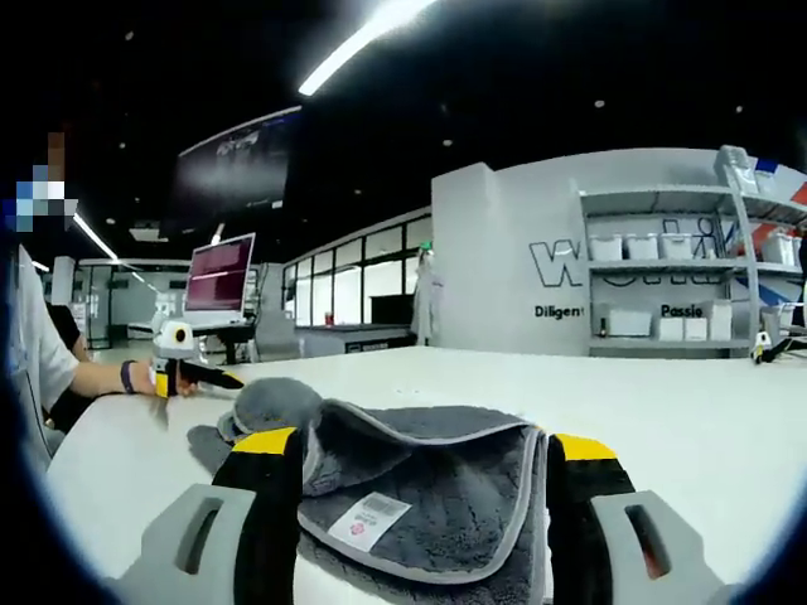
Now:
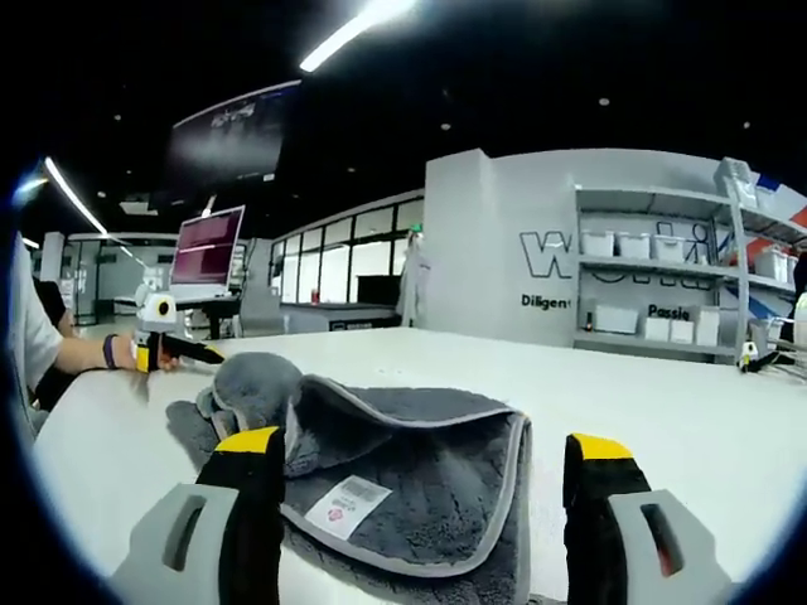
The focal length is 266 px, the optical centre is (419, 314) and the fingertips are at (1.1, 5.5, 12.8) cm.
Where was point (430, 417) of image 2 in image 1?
[447, 434]
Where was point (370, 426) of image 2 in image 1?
[389, 446]
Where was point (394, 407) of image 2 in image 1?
[411, 426]
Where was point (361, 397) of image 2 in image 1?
[380, 418]
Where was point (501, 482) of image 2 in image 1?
[516, 493]
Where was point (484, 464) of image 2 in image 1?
[501, 477]
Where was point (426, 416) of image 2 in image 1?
[443, 433]
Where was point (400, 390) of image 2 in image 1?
[417, 409]
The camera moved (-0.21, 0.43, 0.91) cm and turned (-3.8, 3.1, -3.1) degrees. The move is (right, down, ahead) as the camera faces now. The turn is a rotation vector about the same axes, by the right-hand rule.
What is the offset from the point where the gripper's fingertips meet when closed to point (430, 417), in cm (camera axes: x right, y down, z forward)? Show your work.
Same point in image 1: (447, 434)
Lens distortion: small
Without the rotation = (447, 434) rotated by (3.8, -3.1, 3.1) degrees = (426, 414)
Shift in x = 426 - 430 = -4 px, too small to triangulate
Estimated depth ≈ 17.9 cm
Right of the camera ≈ 0.8 cm
Down from the camera ≈ 7.4 cm
From the fingertips = (right, down, depth) - fingertips = (0.8, 7.4, 17.9) - (1.1, 5.5, 12.8) = (-0.3, 1.9, 5.1) cm
Between the fingers? no
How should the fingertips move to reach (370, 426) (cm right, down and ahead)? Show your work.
Same point in image 1: (389, 446)
Lens distortion: small
Without the rotation = (389, 446) rotated by (3.8, -3.1, 3.1) degrees = (369, 424)
Shift in y = 424 - 426 = -2 px, too small to triangulate
Estimated depth ≈ 18.6 cm
Right of the camera ≈ -3.7 cm
Down from the camera ≈ 8.5 cm
From the fingertips = (right, down, depth) - fingertips = (-3.7, 8.5, 18.6) - (1.1, 5.5, 12.8) = (-4.8, 3.0, 5.8) cm
Between the fingers? no
